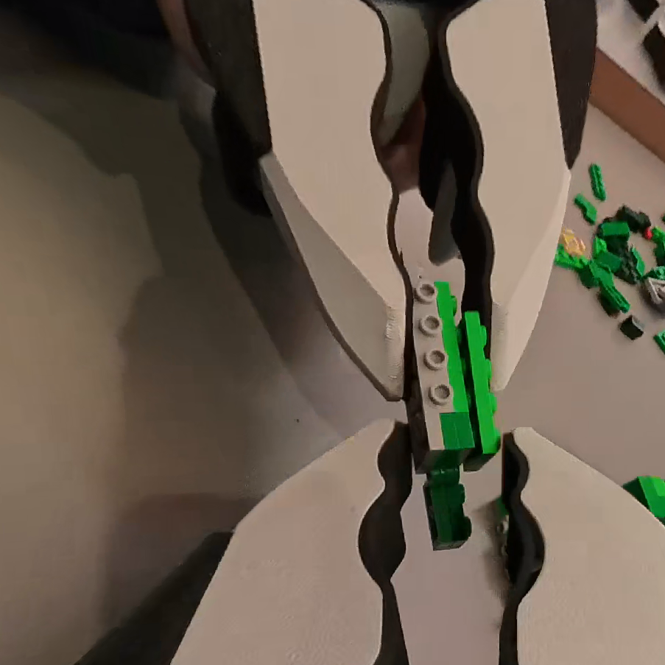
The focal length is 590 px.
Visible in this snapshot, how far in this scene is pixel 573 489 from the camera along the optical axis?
9.4cm

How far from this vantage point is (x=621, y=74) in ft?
1.496

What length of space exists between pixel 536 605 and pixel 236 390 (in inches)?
5.19

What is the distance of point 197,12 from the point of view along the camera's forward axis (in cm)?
14.4

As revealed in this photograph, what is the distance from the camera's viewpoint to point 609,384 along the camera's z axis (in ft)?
0.911

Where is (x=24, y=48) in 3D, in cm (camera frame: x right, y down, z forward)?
(-9.0, -8.1, 23.8)

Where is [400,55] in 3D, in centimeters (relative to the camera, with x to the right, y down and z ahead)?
(2.1, -6.9, 17.8)

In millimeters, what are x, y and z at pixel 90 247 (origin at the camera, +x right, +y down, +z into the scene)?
(-65, -19, 201)

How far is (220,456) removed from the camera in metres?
0.174

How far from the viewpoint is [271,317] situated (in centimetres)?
21.3

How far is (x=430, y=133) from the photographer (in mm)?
181

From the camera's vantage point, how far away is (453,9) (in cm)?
16.7

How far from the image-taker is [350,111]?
141mm
